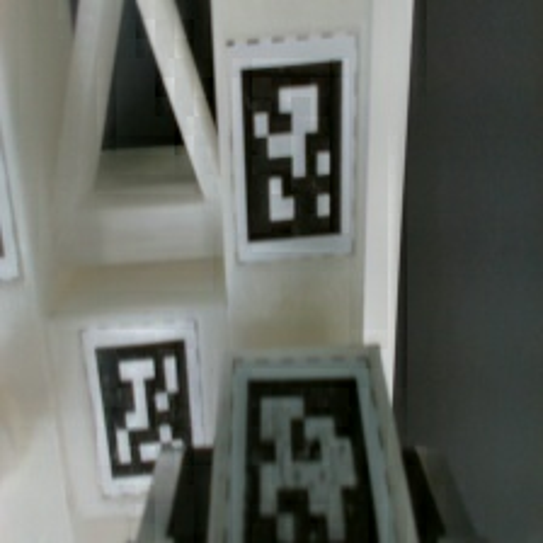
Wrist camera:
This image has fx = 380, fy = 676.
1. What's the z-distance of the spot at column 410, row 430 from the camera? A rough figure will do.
21 cm
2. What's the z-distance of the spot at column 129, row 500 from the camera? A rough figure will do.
9 cm
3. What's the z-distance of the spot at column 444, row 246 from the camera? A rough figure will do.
19 cm
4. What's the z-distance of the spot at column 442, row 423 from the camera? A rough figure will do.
21 cm
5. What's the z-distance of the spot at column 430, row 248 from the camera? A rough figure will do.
19 cm
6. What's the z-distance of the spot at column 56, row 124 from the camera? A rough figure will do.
9 cm
